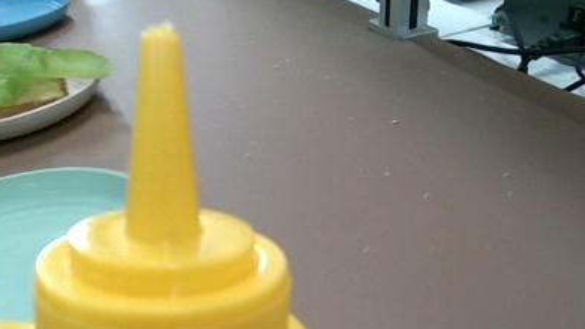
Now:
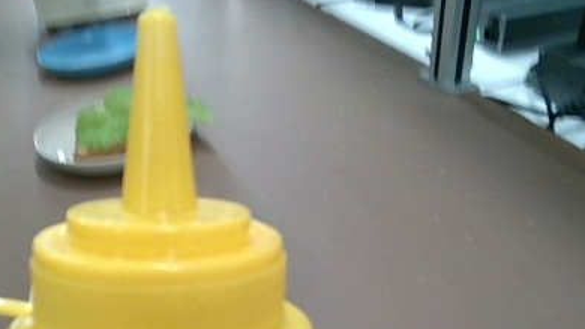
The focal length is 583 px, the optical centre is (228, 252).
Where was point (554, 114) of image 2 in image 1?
[526, 53]
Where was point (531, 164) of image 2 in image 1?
[503, 108]
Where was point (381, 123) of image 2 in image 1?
[323, 73]
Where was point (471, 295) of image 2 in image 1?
[432, 267]
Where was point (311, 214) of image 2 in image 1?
[229, 176]
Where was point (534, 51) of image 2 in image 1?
out of view
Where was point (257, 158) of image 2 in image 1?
hidden
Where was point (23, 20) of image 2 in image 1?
out of view
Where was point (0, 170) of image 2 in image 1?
out of view
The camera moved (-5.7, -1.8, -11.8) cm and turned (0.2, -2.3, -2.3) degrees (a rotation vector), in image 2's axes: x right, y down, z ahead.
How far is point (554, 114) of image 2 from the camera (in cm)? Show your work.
Same point in image 1: (526, 53)
Lens distortion: small
With the camera's turn undone = (526, 53) rotated by (-0.2, 2.3, 2.3) degrees = (564, 64)
Shift in y = 64 - 114 = -50 px
Pixels from centre = 64 - 252 = -188 px
Depth = (focal length * move down - pixels from centre * move ahead) / shift = (583 * (-1.8) - (-188) * (-11.8)) / (-50) = (-1049.4 - 2218.4) / (-50) = -3267.8 / (-50) = 65.4 cm
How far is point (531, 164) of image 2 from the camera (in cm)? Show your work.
Same point in image 1: (503, 108)
Lens distortion: small
With the camera's turn undone = (503, 108) rotated by (-0.2, 2.3, 2.3) degrees = (538, 119)
Shift in y = 119 - 164 = -45 px
Pixels from centre = 119 - 252 = -133 px
Depth = (focal length * move down - pixels from centre * move ahead) / shift = (583 * (-1.8) - (-133) * (-11.8)) / (-45) = (-1049.4 - 1569.4) / (-45) = -2618.8 / (-45) = 58.2 cm
